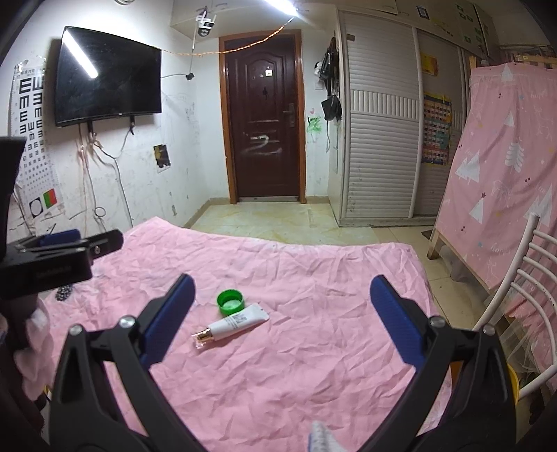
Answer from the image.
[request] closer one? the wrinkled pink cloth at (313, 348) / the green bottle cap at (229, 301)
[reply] The wrinkled pink cloth
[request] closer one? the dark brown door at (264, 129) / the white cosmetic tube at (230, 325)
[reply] The white cosmetic tube
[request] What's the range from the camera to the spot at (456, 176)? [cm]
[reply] 106.1 cm
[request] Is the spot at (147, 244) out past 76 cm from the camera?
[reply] No
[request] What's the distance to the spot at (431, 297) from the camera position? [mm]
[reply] 206 mm
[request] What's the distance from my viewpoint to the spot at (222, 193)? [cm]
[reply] 249.7 cm
